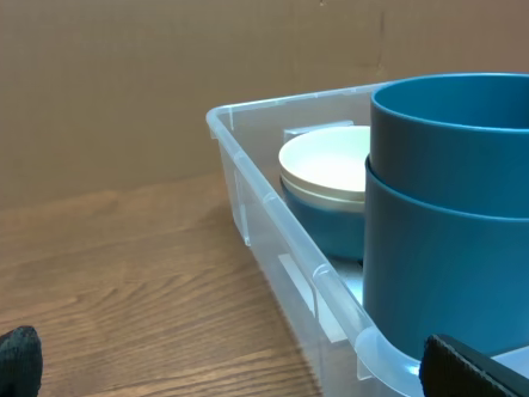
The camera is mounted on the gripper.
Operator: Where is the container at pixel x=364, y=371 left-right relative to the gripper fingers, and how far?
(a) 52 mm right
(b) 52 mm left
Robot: a
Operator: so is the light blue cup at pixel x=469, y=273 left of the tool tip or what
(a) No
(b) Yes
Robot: a
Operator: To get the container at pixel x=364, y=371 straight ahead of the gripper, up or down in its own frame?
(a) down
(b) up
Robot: a
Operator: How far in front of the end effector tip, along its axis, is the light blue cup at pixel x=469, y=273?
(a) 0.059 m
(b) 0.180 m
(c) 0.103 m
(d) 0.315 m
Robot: a
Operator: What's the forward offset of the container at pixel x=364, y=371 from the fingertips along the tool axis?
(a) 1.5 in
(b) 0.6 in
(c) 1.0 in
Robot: a
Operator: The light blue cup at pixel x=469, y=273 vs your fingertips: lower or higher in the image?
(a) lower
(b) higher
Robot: b
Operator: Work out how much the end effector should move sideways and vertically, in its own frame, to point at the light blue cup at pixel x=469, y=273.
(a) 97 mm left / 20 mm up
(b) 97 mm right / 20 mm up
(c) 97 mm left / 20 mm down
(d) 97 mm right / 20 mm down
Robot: d
